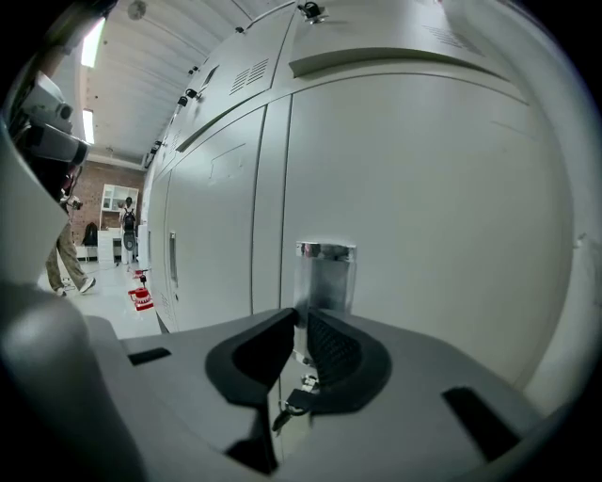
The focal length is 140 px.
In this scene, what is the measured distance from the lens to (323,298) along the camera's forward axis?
102 millimetres

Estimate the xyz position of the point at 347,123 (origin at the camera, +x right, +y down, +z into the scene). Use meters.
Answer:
(0.034, -0.084, 0.083)

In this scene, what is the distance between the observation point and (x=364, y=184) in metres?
0.081

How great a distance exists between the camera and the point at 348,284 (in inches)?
3.85

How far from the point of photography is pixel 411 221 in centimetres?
7.0

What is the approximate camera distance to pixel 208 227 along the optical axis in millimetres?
153

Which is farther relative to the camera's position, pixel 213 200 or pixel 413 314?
pixel 213 200

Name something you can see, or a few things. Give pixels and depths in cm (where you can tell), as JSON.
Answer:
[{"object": "key", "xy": [300, 400]}, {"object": "chrome handle", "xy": [324, 273], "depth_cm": 10.2}]

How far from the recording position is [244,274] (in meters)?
0.125

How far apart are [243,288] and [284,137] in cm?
14.2

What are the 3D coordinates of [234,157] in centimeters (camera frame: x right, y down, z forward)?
(-7.2, -8.9, 13.3)

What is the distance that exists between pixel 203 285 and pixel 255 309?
95 mm

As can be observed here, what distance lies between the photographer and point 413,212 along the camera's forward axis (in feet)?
0.227

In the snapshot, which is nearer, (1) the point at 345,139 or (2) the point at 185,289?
(1) the point at 345,139

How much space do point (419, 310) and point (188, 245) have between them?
268mm

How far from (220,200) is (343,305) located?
15.9 centimetres

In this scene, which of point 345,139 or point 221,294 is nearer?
point 345,139

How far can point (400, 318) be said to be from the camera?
7.1 cm
